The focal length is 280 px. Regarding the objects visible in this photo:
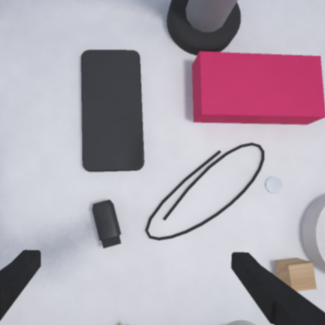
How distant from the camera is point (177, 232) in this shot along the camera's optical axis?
1.080 feet

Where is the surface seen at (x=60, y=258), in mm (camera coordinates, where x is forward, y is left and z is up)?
(305, 114, -106)

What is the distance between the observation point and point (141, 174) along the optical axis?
332mm

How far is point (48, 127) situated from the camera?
32.2 cm

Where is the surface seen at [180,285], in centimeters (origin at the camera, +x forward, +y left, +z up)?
(32.2, -1.9, -13.9)

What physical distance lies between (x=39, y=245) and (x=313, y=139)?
352mm

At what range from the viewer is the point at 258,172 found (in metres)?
0.35

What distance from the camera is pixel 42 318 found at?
0.29 meters

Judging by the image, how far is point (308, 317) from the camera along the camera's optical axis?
90mm

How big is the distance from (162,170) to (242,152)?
0.10 m

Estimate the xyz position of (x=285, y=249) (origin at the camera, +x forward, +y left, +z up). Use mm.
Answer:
(347, -144, -103)

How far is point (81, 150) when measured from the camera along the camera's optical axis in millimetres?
324

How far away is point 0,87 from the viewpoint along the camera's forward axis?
319mm

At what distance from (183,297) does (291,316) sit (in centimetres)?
25.4

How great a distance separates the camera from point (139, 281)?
1.033 feet
